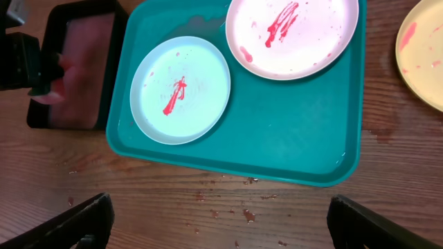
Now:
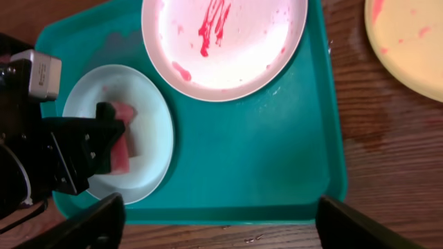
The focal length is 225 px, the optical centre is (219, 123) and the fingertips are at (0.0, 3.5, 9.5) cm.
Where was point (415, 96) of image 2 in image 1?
[424, 108]
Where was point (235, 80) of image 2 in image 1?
[286, 69]
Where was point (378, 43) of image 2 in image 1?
[402, 65]
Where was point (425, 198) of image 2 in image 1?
[417, 186]
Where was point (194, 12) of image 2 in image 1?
[268, 14]
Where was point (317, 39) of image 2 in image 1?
[357, 53]
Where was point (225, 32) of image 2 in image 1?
[288, 33]
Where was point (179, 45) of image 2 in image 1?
[250, 35]
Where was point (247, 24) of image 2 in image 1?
[306, 31]
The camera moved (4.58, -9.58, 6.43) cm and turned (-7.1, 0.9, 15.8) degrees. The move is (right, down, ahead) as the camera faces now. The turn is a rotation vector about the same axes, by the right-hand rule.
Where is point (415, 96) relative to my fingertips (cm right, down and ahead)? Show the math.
In image 1: (424, 108)
Lens distortion: small
Corrected for the turn = (424, 108) rotated by (7.1, -0.9, -15.8) degrees = (408, 24)
Parallax in y = 24 - 96 = -72 px
Pixels from centre = 24 - 123 = -99 px
Depth = (focal length * move down - pixels from centre * move ahead) / parallax = (225 * (-9.58) - (-99) * 6.43) / (-72) = (-2155.5 - (-636.57)) / (-72) = -1518.93 / (-72) = 21.1 cm
Right of the camera ~ 18.6 cm
Down from the camera ~ -2.6 cm
Offset = (right, down, depth) - fingertips = (18.6, -2.6, 21.1) - (0.0, 3.5, 9.5) = (18.6, -6.1, 11.6) cm
Between the fingers? no
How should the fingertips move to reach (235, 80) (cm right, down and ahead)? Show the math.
In image 1: (286, 69)
Lens distortion: small
Corrected for the turn = (286, 69) rotated by (7.1, -0.9, -15.8) degrees = (263, 22)
Parallax in y = 22 - 80 = -58 px
Pixels from centre = 22 - 123 = -101 px
Depth = (focal length * move down - pixels from centre * move ahead) / parallax = (225 * (-9.58) - (-101) * 6.43) / (-58) = (-2155.5 - (-649.43)) / (-58) = -1506.07 / (-58) = 26.0 cm
Right of the camera = (x - centre x) * depth / focal length = (235 - 219) * 26.0 / 225 = 1.8 cm
Down from the camera = (y - centre y) * depth / focal length = (80 - 123) * 26.0 / 225 = -5.0 cm
Offset = (right, down, depth) - fingertips = (1.8, -5.0, 26.0) - (0.0, 3.5, 9.5) = (1.8, -8.5, 16.5) cm
Between the fingers? no
